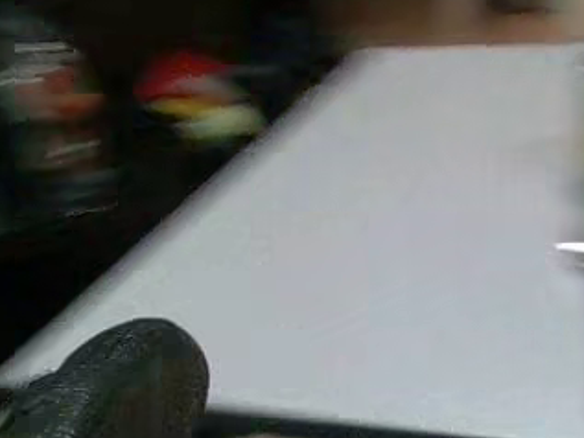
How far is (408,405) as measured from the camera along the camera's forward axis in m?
0.315

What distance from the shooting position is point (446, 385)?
32.2cm

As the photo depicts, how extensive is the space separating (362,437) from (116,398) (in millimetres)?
253

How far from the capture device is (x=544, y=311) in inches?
14.24

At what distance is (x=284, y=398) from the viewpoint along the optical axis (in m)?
0.334

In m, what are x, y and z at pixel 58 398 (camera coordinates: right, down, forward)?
(-0.022, 0.017, 0.074)

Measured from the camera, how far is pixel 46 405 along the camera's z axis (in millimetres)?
73

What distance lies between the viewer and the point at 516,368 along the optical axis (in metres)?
0.325

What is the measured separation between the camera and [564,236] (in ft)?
1.403

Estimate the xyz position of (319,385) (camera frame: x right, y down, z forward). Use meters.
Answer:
(0.013, 0.076, 0.339)

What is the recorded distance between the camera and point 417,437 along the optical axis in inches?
11.82

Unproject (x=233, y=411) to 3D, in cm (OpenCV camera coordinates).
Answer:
(-2.7, 8.7, 33.8)

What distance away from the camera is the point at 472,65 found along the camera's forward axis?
2.711 feet
